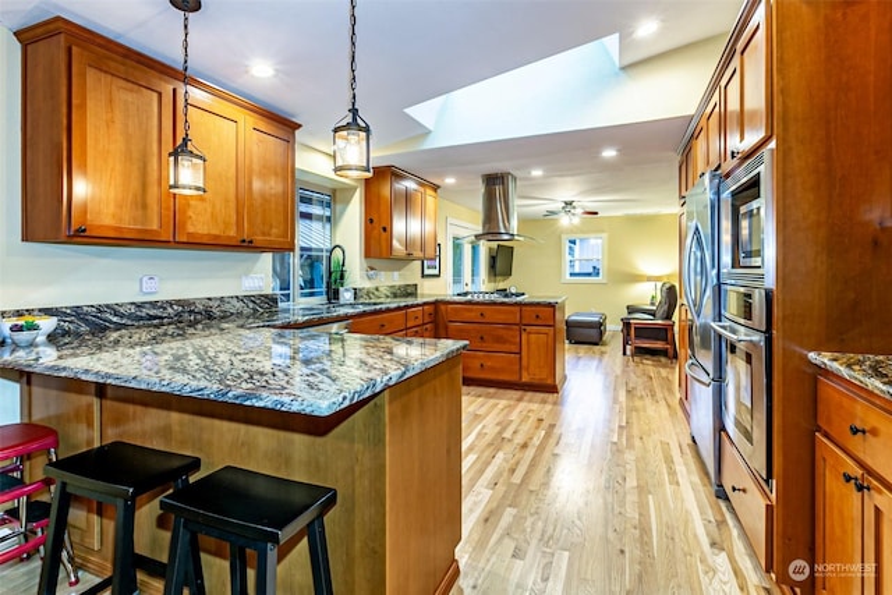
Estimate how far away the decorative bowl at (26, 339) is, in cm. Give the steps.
Endpoints: (9, 333), (40, 331)
True size ≈ 12.0 cm
Apparent size = sqrt((40 - 9)^2 + (333 - 331)^2) = 31 px
Focal length ≈ 440 px
Distance from the camera = focal length * true size / apparent size = 440 * 12.0 / 31 = 170.3 cm
